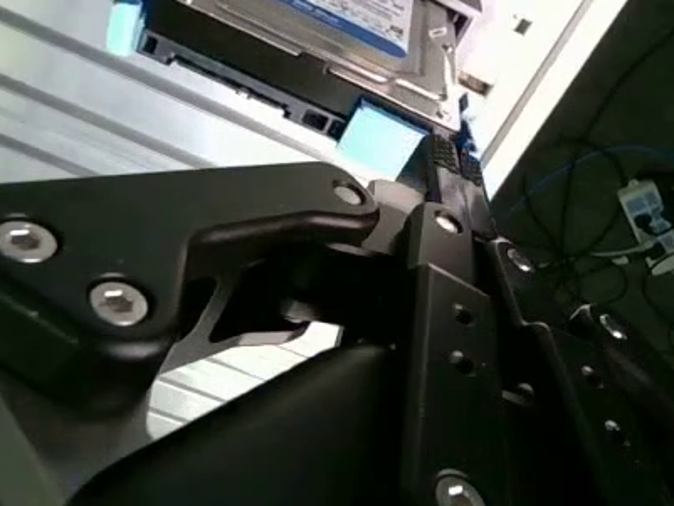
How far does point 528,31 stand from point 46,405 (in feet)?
1.057

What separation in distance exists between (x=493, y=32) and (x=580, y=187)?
1.025 metres

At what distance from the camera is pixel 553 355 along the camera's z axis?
0.095m

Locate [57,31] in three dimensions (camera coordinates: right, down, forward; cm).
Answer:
(-15.0, -12.1, 36.9)

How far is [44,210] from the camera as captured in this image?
3.20 inches

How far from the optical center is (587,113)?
1.190 meters

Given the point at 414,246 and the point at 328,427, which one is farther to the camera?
the point at 414,246

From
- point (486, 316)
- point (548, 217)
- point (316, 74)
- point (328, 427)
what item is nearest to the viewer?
point (328, 427)

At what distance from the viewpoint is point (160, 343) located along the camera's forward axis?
7.4 cm

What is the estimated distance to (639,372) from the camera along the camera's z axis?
0.107 metres

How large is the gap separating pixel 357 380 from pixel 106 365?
31 millimetres

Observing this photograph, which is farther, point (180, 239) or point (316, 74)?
point (316, 74)

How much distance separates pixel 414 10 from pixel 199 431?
239mm

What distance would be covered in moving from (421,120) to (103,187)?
13.5 centimetres

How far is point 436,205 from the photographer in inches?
5.04

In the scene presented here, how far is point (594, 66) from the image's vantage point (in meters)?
1.137

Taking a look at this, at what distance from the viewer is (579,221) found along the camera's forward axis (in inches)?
52.07

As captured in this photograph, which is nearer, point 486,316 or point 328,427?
point 328,427

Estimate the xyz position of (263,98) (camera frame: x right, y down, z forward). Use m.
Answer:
(-0.023, -0.049, 0.210)

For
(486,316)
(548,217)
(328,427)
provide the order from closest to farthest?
(328,427) → (486,316) → (548,217)

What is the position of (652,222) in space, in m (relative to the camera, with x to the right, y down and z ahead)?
(0.630, -0.060, 1.268)

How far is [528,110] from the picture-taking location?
14.19 inches

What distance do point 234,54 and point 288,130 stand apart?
18.7 centimetres
